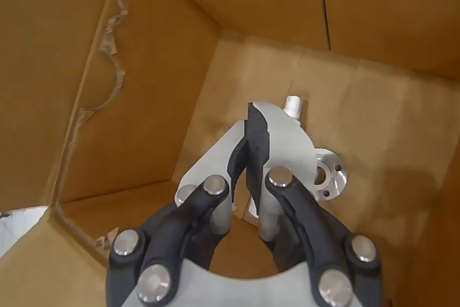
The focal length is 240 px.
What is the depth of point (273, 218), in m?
0.088
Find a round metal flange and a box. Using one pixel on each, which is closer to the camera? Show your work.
Round metal flange: pixel (331, 179), depth: about 24.8 cm
Box: pixel (415, 5), depth: about 13.6 cm
Depths: 13.6 < 24.8
Closer to the camera: box
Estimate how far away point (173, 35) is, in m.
0.251
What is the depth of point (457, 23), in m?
0.136
